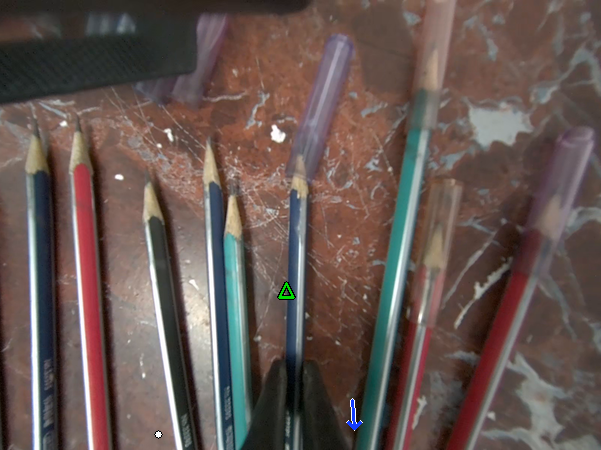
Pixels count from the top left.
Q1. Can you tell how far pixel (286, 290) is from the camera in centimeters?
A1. 9.7

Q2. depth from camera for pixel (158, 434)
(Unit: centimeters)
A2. 10.1

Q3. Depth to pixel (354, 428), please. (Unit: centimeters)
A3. 9.7

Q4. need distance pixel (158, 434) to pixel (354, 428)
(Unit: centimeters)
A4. 7.9

